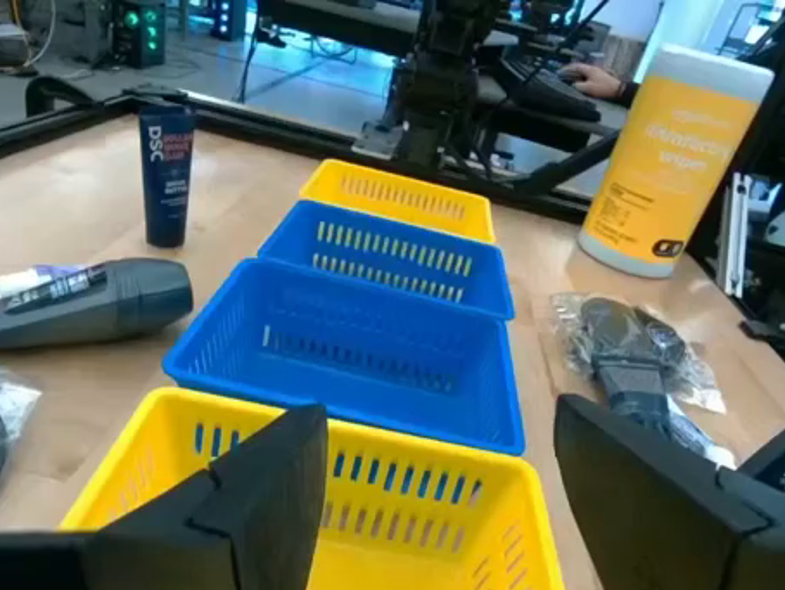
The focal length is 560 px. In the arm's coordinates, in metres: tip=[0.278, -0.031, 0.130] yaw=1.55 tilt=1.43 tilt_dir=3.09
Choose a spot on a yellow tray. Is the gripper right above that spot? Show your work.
Yellow tray: at (434, 545)
Going straight down, the gripper lands: below the image
Error right in the image: about 0.038 m
Error up in the image: about 0.068 m
Image right, in the arm's axes = (cos(yaw), sin(yaw)) = (cos(1.55), sin(1.55)) = (0.021, 1.000)
Image up, in the arm's axes = (-sin(yaw), cos(yaw)) = (-1.000, 0.021)
Move = error right * image right + error up * image up = 0.038 * (0.021, 1.000) + 0.068 * (-1.000, 0.021) = (-0.067, 0.039) m
New position = tip + move = (0.278, -0.031) + (-0.067, 0.039) = (0.211, 0.008) m
Distance to move = sqrt((-0.067)^2 + 0.039^2) = 0.078 m
Lined up (within 0.02 m)? 0.078 >= 0.02, so no
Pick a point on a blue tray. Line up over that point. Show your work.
Blue tray: at (303, 336)
Going straight down, the gripper lands: below the image
Error right in the image: about -0.035 m
Error up in the image: about 0.194 m
Image right, in the arm's axes = (cos(yaw), sin(yaw)) = (cos(1.55), sin(1.55)) = (0.021, 1.000)
Image up, in the arm's axes = (-sin(yaw), cos(yaw)) = (-1.000, 0.021)
Move = error right * image right + error up * image up = -0.035 * (0.021, 1.000) + 0.194 * (-1.000, 0.021) = (-0.195, -0.031) m
New position = tip + move = (0.278, -0.031) + (-0.195, -0.031) = (0.083, -0.062) m
Distance to move = sqrt((-0.195)^2 + (-0.031)^2) = 0.197 m
Lined up before the move (within 0.02 m)? 0.197 >= 0.02, so no
